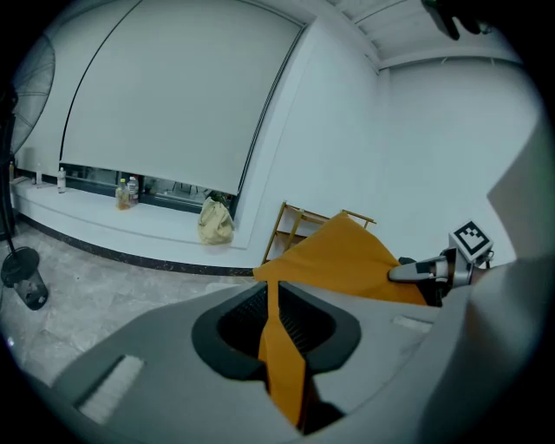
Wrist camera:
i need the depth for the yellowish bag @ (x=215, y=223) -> 68.9 cm
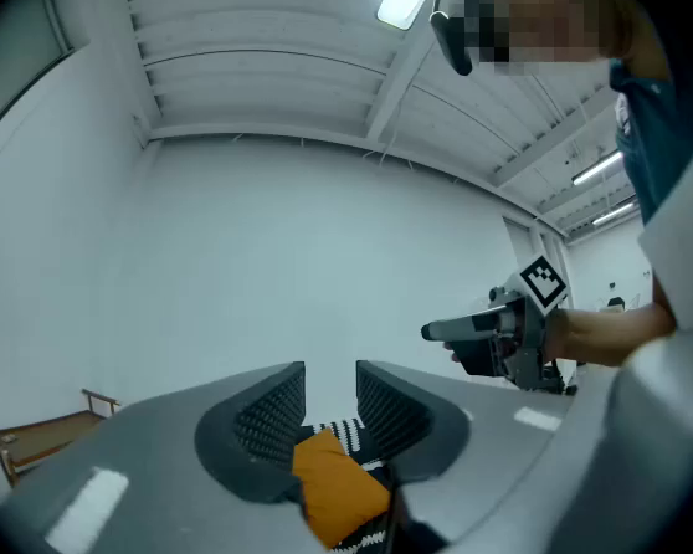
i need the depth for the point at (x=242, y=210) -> 112.6 cm
